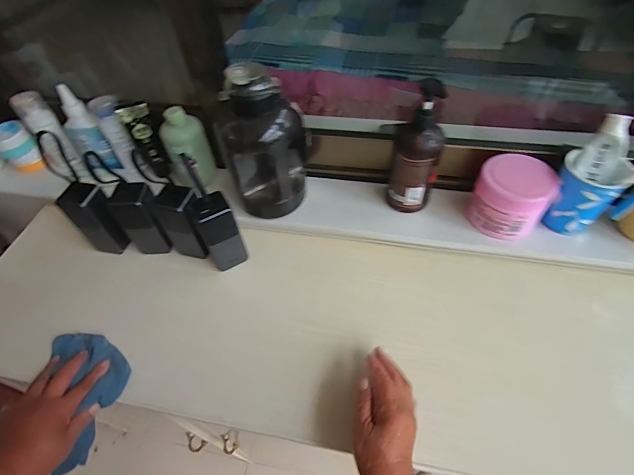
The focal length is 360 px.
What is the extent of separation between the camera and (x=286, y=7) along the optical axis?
6.781 feet

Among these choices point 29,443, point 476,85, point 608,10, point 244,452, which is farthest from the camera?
point 608,10

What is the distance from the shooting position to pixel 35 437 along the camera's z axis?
0.39m

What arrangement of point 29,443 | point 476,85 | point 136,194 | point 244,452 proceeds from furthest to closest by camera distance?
1. point 476,85
2. point 244,452
3. point 136,194
4. point 29,443

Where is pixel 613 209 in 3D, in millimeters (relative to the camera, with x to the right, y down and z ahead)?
(424, -40, 515)

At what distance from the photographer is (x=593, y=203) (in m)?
0.49

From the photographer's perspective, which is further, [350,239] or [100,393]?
[350,239]

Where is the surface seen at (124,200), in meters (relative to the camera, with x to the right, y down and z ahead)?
(-0.286, -0.056, 0.529)

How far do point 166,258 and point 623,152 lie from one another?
0.71 metres

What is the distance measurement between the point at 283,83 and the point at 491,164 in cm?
121.1

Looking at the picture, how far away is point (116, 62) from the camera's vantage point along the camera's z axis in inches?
28.13

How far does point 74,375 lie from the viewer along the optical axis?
46.2 cm

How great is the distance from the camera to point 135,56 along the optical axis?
708 mm

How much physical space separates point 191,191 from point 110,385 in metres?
0.28

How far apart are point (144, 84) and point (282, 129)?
41.4cm

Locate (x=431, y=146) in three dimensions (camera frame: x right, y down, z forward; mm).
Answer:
(163, -129, 509)

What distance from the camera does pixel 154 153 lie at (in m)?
0.65

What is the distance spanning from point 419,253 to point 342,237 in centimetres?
12.4

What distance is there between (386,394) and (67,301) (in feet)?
1.93

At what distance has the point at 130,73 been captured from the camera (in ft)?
2.37

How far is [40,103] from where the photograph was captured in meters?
0.65

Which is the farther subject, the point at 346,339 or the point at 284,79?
the point at 284,79

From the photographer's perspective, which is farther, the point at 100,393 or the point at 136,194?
the point at 136,194
